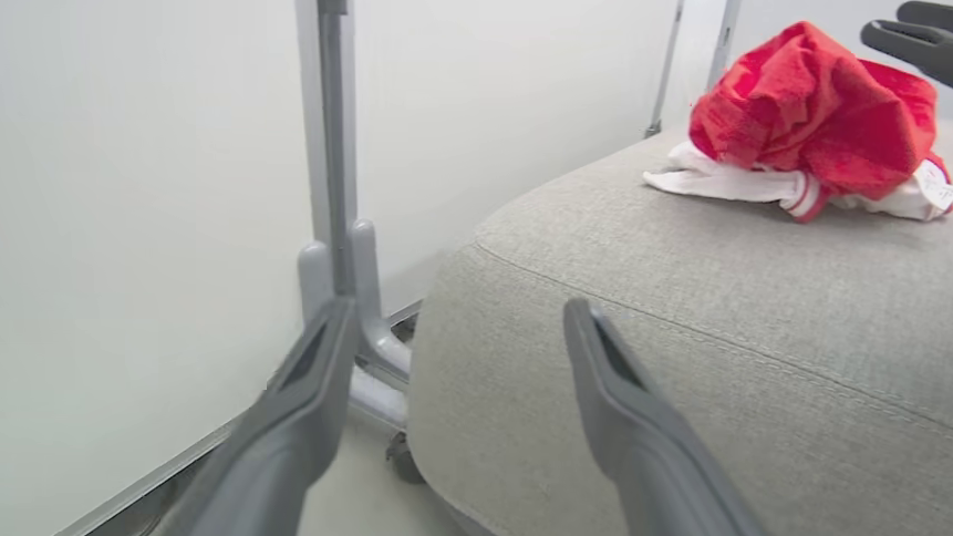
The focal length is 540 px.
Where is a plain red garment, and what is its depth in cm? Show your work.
Position in the image: (816, 111)
Endpoints: (736, 62), (905, 179)
Span in pixels = sqrt((905 - 736)^2 + (179 - 62)^2) = 206 px
True span: about 13.3 cm
Depth = focal length * true span / span in pixels = 540 * 13.3 / 206 = 34.9 cm
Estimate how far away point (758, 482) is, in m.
0.28
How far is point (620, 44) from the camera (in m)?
1.14
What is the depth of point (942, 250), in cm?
34.2
